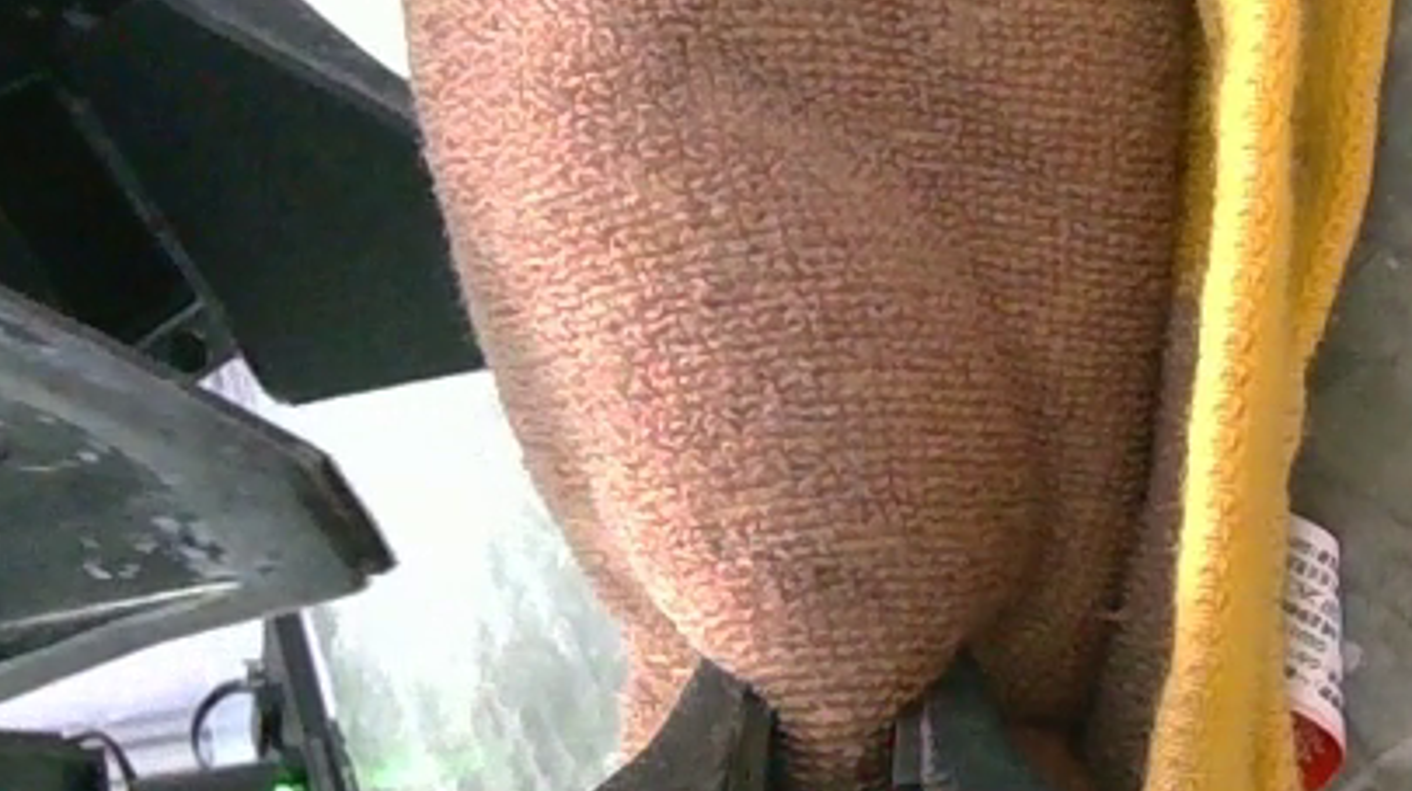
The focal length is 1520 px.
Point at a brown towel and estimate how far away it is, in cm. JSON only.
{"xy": [803, 19], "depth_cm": 11.7}
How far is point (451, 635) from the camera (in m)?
0.412
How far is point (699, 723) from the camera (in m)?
0.112
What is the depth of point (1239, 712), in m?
0.118
